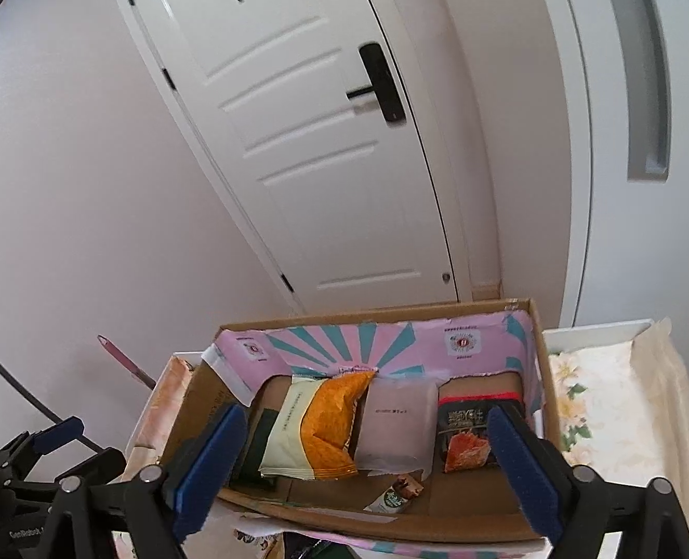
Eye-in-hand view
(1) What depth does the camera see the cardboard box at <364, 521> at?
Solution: The range from the camera to the cardboard box at <364, 521> is 0.142 m.
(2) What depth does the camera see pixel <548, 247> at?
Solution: The range from the camera to pixel <548, 247> is 0.305 m.
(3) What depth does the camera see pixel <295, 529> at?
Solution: The range from the camera to pixel <295, 529> is 0.148 m.
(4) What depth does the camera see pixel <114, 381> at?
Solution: The range from the camera to pixel <114, 381> is 0.712 m.
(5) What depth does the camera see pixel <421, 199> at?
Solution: The range from the camera to pixel <421, 199> is 1.061 m.
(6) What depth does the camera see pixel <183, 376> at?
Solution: The range from the camera to pixel <183, 376> is 0.454 m.
